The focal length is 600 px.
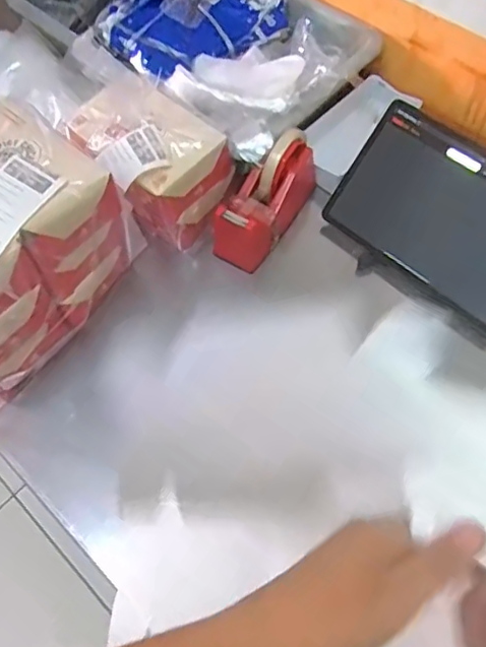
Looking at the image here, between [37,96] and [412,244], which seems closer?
[412,244]

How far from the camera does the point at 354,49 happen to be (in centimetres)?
76.7

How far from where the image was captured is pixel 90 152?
0.67m

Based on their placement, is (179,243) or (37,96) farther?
(37,96)

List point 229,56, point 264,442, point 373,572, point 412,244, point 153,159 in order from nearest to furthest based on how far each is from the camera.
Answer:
point 373,572 < point 264,442 < point 153,159 < point 412,244 < point 229,56

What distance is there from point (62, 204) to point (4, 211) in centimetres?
5.2

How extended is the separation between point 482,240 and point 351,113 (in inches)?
10.68

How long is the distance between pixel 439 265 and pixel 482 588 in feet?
1.37

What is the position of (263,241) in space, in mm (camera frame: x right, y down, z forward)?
(24, -96, 699)

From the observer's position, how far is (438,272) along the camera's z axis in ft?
2.29

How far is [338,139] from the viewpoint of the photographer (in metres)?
0.83

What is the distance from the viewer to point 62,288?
63.2cm

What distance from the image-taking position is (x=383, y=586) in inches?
12.53

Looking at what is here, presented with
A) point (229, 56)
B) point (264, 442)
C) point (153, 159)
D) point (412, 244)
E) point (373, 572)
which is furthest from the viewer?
point (229, 56)

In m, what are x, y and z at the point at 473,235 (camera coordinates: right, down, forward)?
(0.255, -0.098, 0.674)

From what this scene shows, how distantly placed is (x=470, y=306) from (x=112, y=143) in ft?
1.43

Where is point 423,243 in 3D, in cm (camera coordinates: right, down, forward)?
(20.9, -9.3, 70.4)

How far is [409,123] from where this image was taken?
27.05 inches

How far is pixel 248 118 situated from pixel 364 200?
17.0 cm

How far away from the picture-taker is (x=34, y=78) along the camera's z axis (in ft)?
2.75

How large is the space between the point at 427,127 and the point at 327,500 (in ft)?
1.51

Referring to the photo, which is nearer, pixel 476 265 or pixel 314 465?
pixel 314 465

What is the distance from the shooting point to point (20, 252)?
55.1 centimetres
